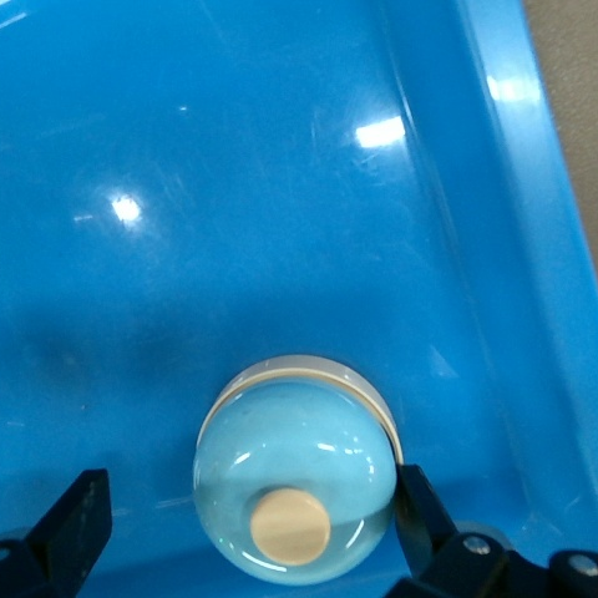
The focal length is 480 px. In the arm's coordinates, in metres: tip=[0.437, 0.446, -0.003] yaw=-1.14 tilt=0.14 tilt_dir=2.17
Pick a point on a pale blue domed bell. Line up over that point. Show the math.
Pale blue domed bell: pixel (294, 490)
Where the gripper would land: (251, 476)
Gap right in the picture ≈ 0.019 m
Gap up in the picture ≈ 0.018 m (measured in the arm's xy plane; from this camera angle, the point appears below the landing spot)
Picture right, in the arm's axes = (cos(yaw), sin(yaw)) = (cos(-1.14), sin(-1.14)) = (0.418, -0.909)
Picture up, in the arm's axes = (-sin(yaw), cos(yaw)) = (0.909, 0.418)
Move = gap right * picture right + gap up * picture up = 0.019 * (0.418, -0.909) + 0.018 * (0.909, 0.418) = (0.024, -0.010) m
Target = tip + move = (0.437, 0.446) + (0.024, -0.010) = (0.461, 0.436) m
Distance to move = sqrt(0.024^2 + (-0.010)^2) = 0.026 m
Lined up before moving (within 0.02 m)? 0.026 >= 0.02, so no
